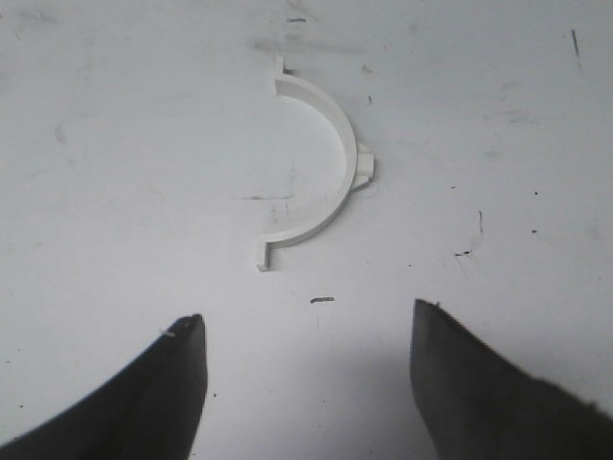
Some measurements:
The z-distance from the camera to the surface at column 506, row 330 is 11.8 inches.
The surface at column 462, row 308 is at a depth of 12.0 inches.
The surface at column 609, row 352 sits 11.7 inches from the camera.
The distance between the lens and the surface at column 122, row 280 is 12.3 inches.
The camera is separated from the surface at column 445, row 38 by 14.1 inches.
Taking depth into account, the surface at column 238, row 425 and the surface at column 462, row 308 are 6.2 inches apart.
